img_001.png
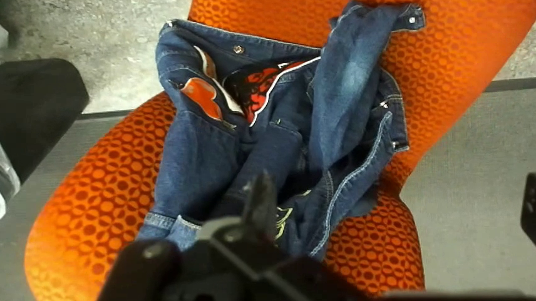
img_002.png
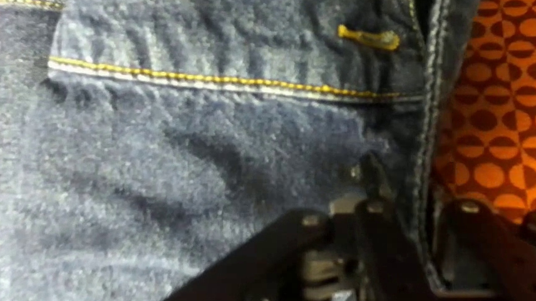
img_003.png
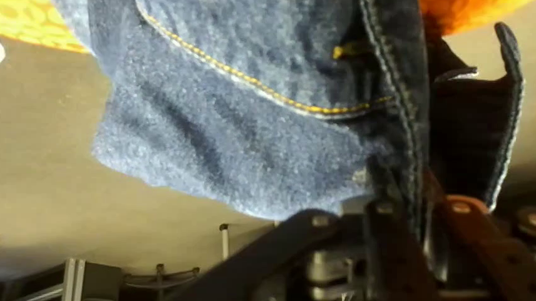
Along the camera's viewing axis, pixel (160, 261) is 474.9 cm out.
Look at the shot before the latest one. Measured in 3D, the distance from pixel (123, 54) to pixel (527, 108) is 18.5 cm.
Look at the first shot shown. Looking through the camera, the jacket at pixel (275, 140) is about 63.1 cm away.
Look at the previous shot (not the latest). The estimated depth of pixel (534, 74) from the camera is 21.9 cm.
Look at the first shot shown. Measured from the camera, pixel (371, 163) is 53.6 cm away.
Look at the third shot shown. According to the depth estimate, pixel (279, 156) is 15.6 cm from the camera.
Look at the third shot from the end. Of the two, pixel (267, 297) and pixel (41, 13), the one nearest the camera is pixel (267, 297).
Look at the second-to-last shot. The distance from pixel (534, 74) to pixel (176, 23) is 17.8 cm.
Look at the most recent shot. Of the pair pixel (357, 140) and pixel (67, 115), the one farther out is pixel (67, 115).
